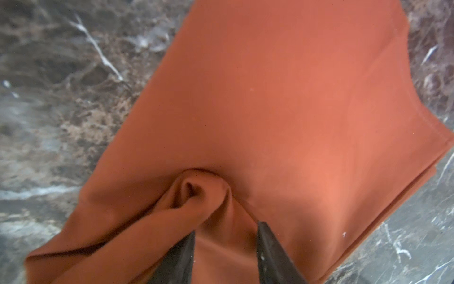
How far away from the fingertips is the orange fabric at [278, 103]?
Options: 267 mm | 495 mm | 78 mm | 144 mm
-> 78 mm
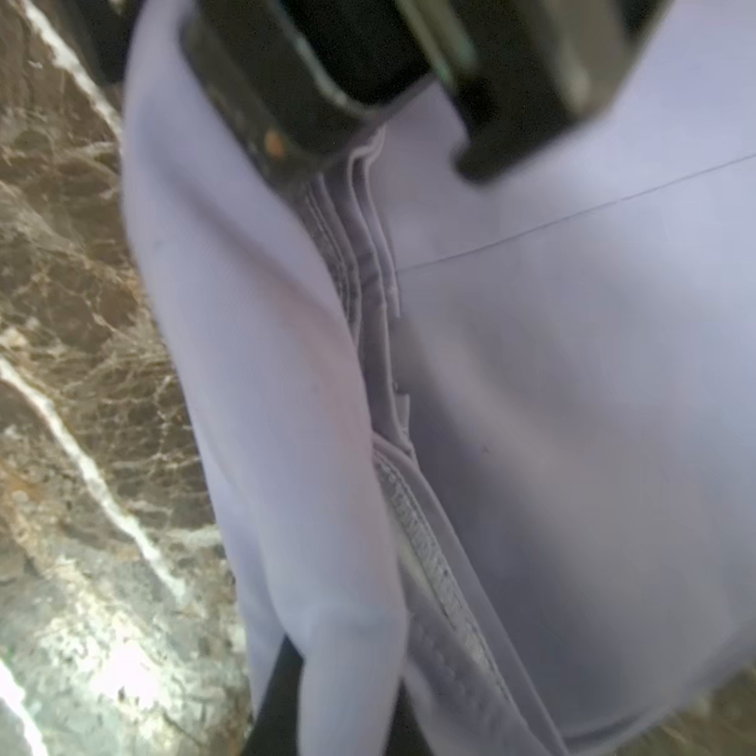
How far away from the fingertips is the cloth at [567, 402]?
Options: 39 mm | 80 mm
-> 80 mm
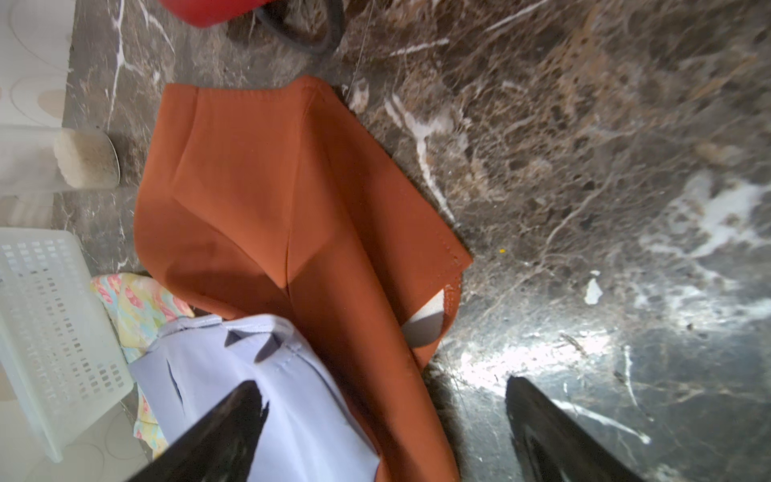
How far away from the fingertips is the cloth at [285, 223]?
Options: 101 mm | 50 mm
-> 101 mm
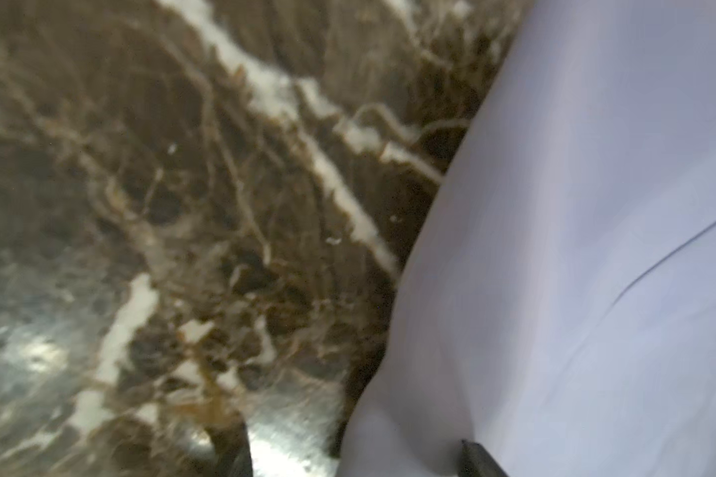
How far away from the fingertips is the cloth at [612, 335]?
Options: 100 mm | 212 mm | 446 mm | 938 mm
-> 100 mm
